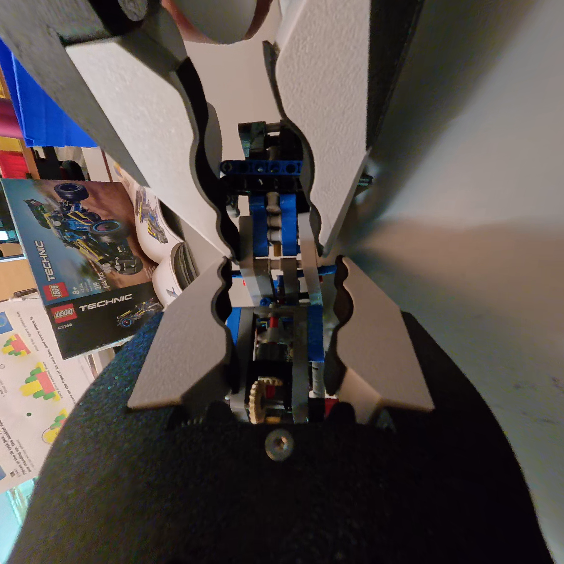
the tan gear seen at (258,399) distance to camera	11.4 cm.
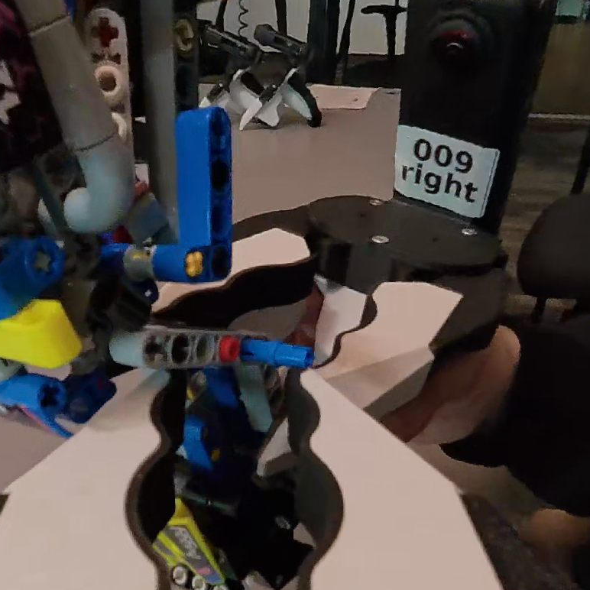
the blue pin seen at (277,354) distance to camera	13.5 cm.
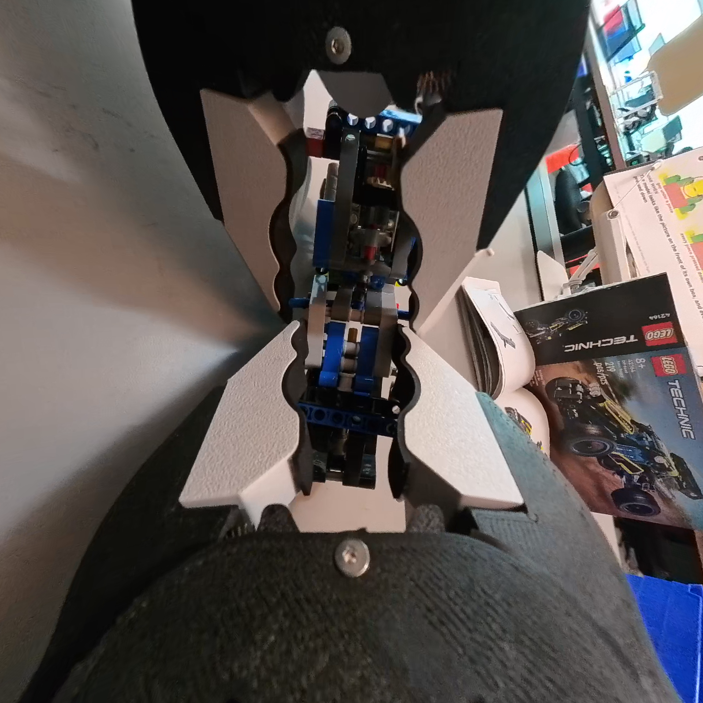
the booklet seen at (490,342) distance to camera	29.9 cm.
